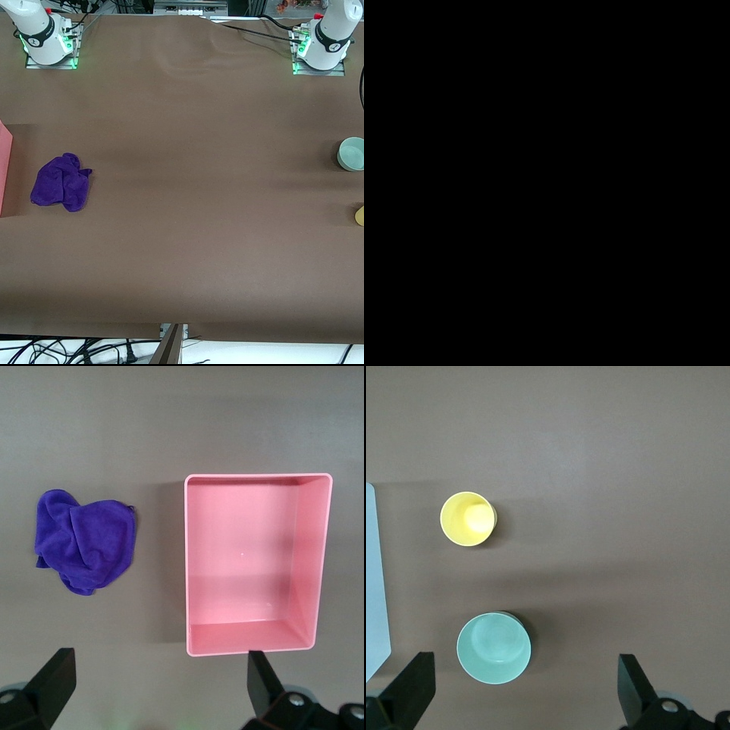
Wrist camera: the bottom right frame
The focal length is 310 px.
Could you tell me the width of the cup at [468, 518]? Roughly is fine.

0.09 m

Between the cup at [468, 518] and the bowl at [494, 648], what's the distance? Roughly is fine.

0.23 m

